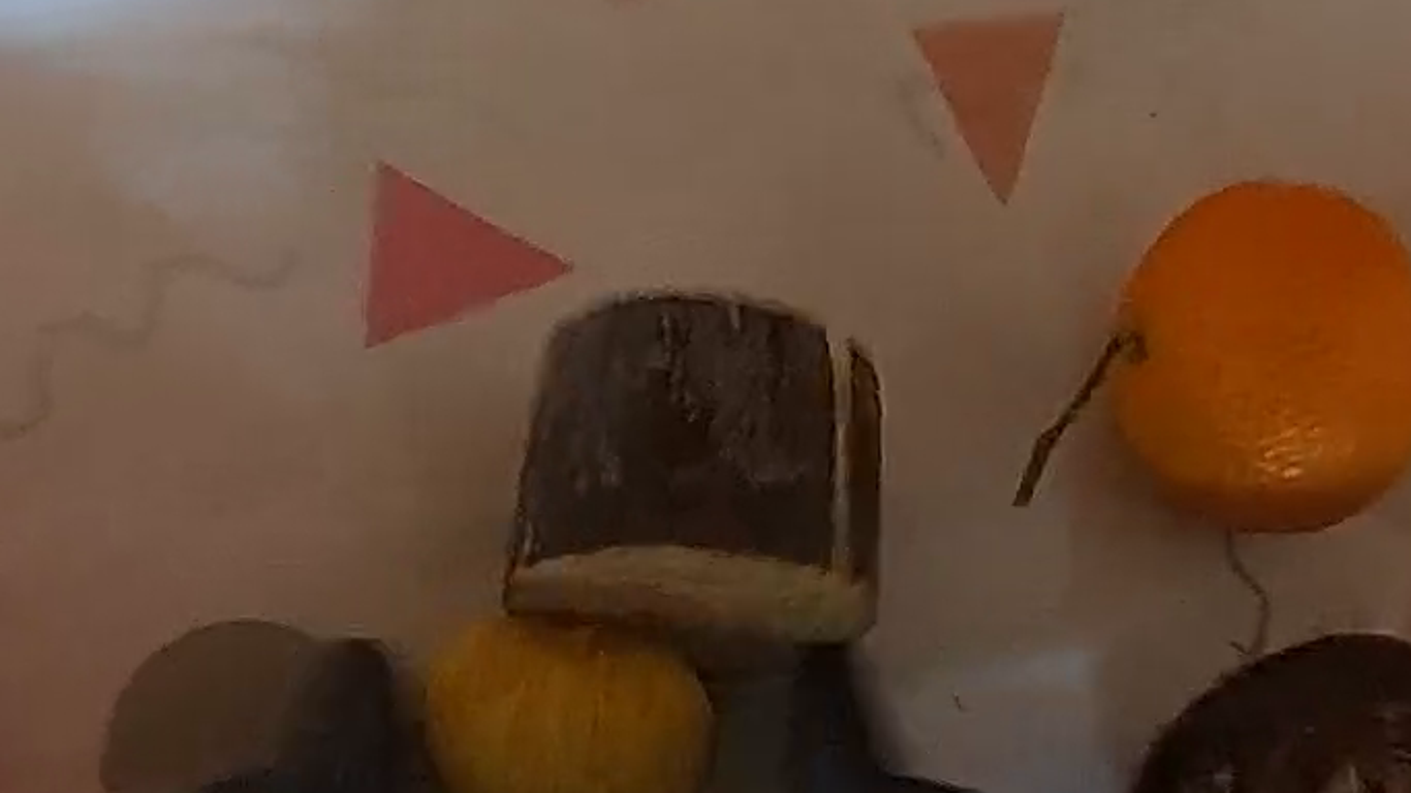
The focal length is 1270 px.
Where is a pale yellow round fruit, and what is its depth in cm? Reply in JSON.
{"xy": [567, 734], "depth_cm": 10.6}
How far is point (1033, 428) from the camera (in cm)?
14.6
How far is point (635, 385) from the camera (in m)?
0.112
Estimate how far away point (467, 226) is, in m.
0.157
